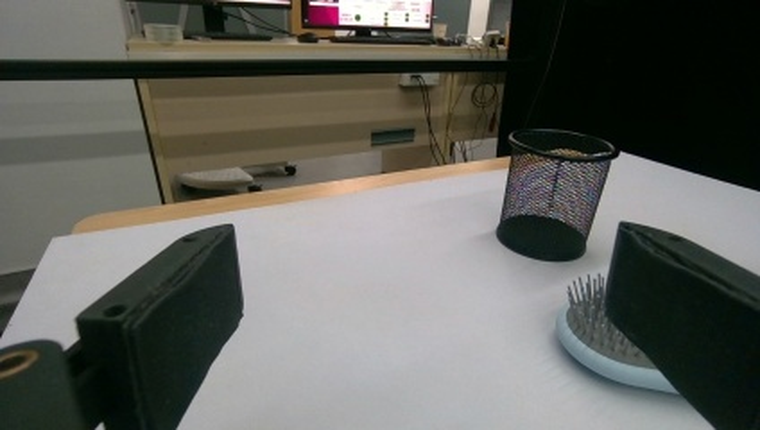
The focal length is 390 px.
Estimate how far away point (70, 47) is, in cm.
106.7
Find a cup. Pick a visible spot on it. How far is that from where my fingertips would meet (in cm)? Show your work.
Where the fingertips would meet: at (414, 240), depth ≈ 11.4 cm
Cup: at (563, 158), depth ≈ 30.1 cm
Ahead = object depth - fingertip depth = 30.1 - 11.4 = 18.7 cm
Right of the fingertips ≈ 13.2 cm
Down from the fingertips ≈ -5.1 cm
Straight-line distance = sqrt(ahead^2 + right^2 + down^2) = sqrt(18.7^2 + 13.2^2 + (-5.1)^2) = 23.5 cm
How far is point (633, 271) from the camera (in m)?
0.08
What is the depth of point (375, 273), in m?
0.32
